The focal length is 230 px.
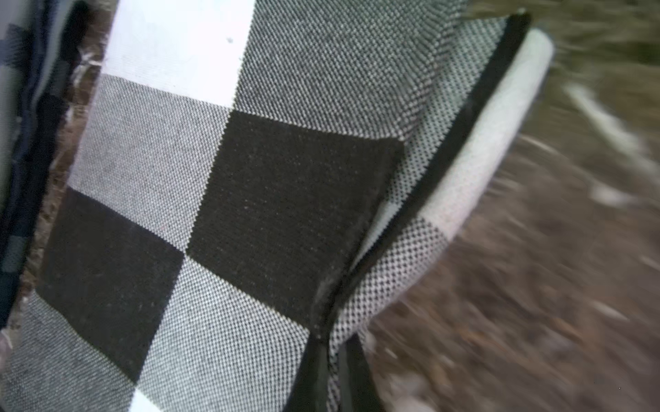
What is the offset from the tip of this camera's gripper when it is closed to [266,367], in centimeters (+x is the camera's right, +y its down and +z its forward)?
(-2.7, 1.5, 0.5)

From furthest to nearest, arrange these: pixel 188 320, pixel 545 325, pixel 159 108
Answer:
pixel 159 108
pixel 188 320
pixel 545 325

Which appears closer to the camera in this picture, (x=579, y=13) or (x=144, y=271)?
(x=579, y=13)

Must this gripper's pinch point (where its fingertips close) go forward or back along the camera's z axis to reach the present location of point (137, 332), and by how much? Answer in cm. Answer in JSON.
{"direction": "forward", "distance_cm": 3.2}

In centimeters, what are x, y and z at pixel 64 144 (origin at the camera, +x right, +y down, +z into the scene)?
(-23.4, -5.2, 20.5)

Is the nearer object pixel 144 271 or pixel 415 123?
pixel 415 123

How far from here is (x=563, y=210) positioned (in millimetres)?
90

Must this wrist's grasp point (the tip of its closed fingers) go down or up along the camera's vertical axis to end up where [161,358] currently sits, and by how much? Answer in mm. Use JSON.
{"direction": "down", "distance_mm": 22}

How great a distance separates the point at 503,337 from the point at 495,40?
109mm

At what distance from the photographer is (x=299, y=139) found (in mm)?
103

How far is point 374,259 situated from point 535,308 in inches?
2.66

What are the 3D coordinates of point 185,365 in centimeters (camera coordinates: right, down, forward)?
(-7.0, 7.3, 11.4)

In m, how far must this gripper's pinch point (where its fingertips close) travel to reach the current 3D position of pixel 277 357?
0.025

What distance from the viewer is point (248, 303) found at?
0.349ft

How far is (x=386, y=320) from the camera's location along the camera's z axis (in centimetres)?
10.7

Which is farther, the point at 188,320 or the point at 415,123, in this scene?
the point at 188,320

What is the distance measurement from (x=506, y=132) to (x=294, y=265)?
0.096 meters

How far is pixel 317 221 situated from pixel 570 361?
0.107m

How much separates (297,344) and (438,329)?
0.200 feet

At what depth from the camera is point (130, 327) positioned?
0.129 meters

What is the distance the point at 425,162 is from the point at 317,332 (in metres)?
0.074

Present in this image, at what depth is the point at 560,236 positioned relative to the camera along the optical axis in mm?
90

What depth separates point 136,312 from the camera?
5.07 inches

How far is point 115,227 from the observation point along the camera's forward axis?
0.143 meters

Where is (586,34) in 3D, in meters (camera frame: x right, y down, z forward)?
(0.103, -0.064, 0.092)

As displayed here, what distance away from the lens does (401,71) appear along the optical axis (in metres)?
0.091

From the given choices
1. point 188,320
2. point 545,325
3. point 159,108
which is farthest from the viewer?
point 159,108
